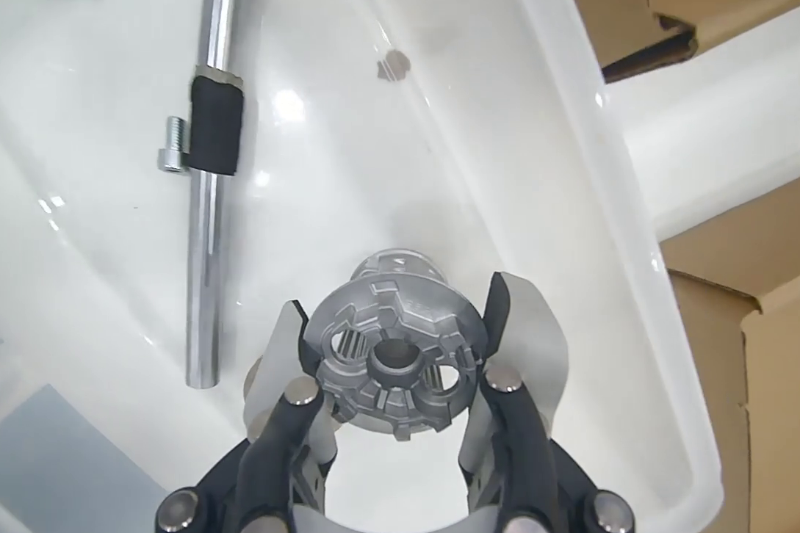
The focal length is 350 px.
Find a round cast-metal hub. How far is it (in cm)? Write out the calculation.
Position in the image: (395, 369)
Opposite edges: (336, 290), (455, 415)
Span in pixels = sqrt((455 - 336)^2 + (415 - 290)^2) = 173 px
Physical span ≈ 5.5 cm
Distance from the camera = focal length * physical span / span in pixels = 350 * 5.5 / 173 = 11.1 cm
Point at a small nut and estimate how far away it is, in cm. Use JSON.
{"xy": [392, 64], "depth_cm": 14.6}
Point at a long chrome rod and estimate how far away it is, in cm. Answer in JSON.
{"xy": [206, 229], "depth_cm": 15.5}
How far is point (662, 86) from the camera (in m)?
0.16
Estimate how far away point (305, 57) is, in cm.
14.3
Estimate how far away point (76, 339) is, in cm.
16.4
